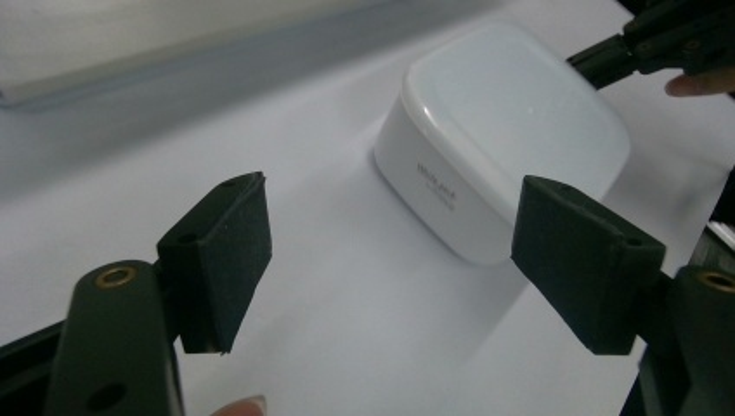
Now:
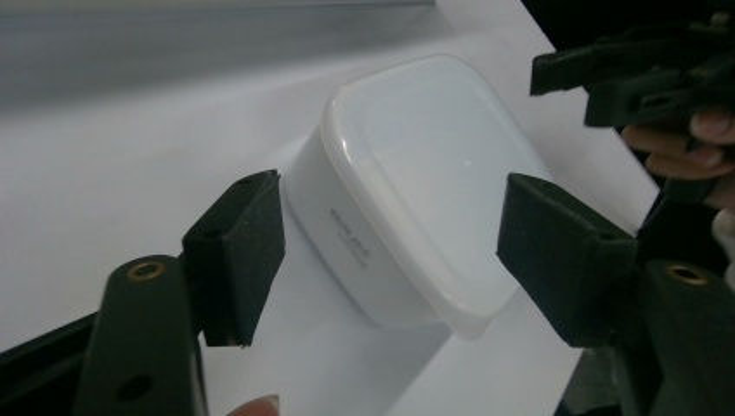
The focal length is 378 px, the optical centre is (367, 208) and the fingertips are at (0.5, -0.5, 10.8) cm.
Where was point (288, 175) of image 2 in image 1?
[375, 146]
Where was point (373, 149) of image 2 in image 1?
[449, 110]
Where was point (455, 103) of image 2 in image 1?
[512, 60]
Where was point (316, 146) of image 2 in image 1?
[400, 114]
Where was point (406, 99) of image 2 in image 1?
[470, 66]
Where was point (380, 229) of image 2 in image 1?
[464, 170]
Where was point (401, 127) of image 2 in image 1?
[469, 90]
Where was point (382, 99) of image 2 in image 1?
[449, 69]
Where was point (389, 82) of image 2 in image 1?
[453, 54]
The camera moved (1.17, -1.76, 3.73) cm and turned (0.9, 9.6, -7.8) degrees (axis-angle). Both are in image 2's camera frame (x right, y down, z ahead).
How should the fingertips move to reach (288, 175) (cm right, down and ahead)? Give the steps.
In image 1: (375, 146)
Lens distortion: small
Without the rotation = (375, 146) rotated by (-0.9, -9.6, 7.8) degrees = (320, 149)
Disparity in x = 320 - 288 = 32 px
Pixels from centre = 320 - 367 = -47 px
Depth = (focal length * move right - pixels from centre * move ahead) / disparity = (378 * 1.17 - (-47) * 3.73) / 32 = (442.26 - (-175.31)) / 32 = 617.57 / 32 = 19.3 cm
Right of the camera = (x - centre x) * depth / focal length = (288 - 367) * 19.3 / 378 = -4.0 cm
Down from the camera = (y - centre y) * depth / focal length = (175 - 208) * 19.3 / 378 = -1.7 cm
From the fingertips = (right, down, depth) - fingertips = (-4.0, -1.7, 19.3) - (0.5, -0.5, 10.8) = (-4.5, -1.2, 8.5) cm
Between the fingers? no
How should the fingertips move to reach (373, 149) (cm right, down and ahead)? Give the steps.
In image 1: (449, 110)
Lens distortion: small
Without the rotation = (449, 110) rotated by (-0.9, -9.6, 7.8) degrees = (396, 126)
Disparity in x = 396 - 373 = 23 px
Pixels from centre = 396 - 367 = 29 px
Depth = (focal length * move right - pixels from centre * move ahead) / disparity = (378 * 1.17 - 29 * 3.73) / 23 = (442.26 - 108.17) / 23 = 334.09 / 23 = 14.5 cm
Right of the camera = (x - centre x) * depth / focal length = (373 - 367) * 14.5 / 378 = 0.2 cm
Down from the camera = (y - centre y) * depth / focal length = (149 - 208) * 14.5 / 378 = -2.3 cm
From the fingertips = (right, down, depth) - fingertips = (0.2, -2.3, 14.5) - (0.5, -0.5, 10.8) = (-0.3, -1.8, 3.7) cm
Between the fingers? no
